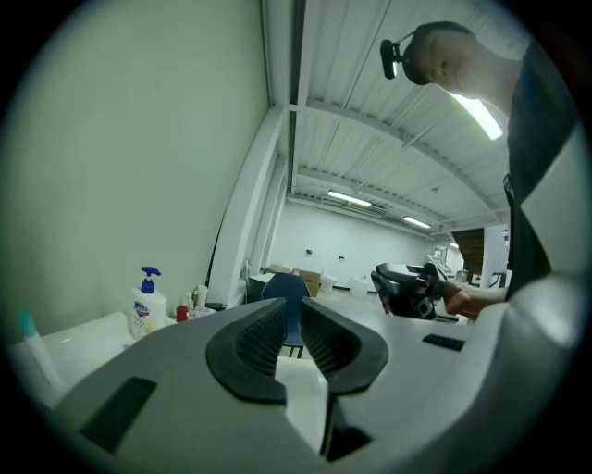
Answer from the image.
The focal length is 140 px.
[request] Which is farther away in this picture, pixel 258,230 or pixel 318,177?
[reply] pixel 318,177
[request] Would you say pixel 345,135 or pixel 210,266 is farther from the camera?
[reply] pixel 345,135
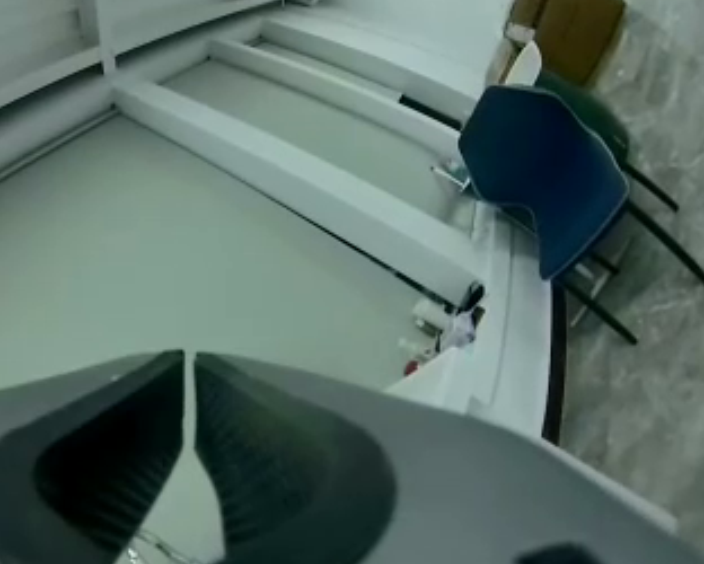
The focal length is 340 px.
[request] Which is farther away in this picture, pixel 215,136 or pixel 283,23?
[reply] pixel 283,23
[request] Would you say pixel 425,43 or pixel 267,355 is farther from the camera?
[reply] pixel 425,43
